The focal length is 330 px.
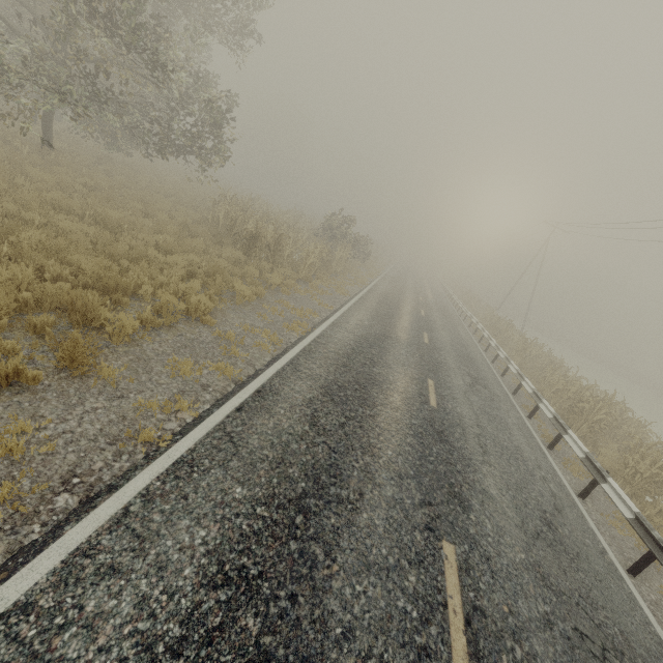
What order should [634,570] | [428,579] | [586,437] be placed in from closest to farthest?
[428,579] < [634,570] < [586,437]

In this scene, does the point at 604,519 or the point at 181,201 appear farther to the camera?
the point at 181,201

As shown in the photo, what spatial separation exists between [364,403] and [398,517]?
104 inches

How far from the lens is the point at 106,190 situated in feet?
42.3

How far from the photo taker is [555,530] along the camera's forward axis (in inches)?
233

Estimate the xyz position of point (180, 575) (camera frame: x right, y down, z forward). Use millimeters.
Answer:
(-1304, 2110, 2867)

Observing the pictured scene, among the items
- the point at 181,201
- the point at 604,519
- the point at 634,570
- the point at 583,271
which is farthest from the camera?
the point at 583,271

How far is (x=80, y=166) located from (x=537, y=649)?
2074 cm

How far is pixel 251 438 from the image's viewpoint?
4.70 meters

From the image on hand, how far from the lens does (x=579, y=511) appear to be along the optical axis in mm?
7094

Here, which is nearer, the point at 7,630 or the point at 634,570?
the point at 7,630

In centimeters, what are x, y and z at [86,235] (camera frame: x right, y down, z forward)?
(-663, -259, 898)

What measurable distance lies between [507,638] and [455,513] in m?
1.56

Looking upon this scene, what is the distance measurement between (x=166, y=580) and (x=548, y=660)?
4.12 meters

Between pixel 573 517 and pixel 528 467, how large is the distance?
48.3 inches

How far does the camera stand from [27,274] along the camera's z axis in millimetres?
5391

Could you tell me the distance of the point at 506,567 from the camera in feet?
14.9

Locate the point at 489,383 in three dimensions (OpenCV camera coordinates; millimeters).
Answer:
(6084, 2015, 12766)

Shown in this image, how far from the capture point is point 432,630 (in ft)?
10.9

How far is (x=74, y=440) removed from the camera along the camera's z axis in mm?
3748

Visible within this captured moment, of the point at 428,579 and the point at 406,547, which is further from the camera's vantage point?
the point at 406,547

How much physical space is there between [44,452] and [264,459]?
2.38 metres

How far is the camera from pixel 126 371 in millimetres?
5090
